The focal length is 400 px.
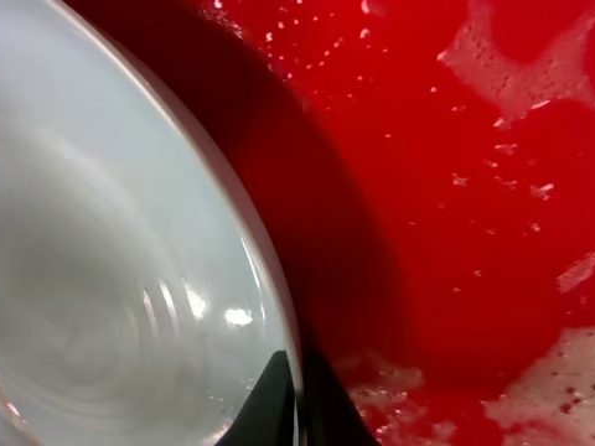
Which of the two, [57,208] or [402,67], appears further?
[57,208]

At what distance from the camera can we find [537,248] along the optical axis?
0.233 ft

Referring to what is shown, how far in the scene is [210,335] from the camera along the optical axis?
0.322 feet

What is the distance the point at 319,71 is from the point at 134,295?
7.1 cm

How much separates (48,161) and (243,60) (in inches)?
2.24

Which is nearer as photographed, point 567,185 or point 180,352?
point 567,185

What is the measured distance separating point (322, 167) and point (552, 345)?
55 millimetres

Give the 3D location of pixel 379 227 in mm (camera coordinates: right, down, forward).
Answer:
(16, 1, 79)

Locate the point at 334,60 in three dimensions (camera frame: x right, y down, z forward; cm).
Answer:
(0.7, -2.9, 7.2)

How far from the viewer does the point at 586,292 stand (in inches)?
2.78

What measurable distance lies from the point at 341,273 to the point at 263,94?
40 millimetres

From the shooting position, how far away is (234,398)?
0.336ft

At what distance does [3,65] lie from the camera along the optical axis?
9.3cm

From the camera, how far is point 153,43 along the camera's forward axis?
0.082 meters

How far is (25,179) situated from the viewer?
0.335 ft

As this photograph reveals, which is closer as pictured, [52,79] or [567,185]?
[567,185]

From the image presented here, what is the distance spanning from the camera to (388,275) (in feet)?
0.270
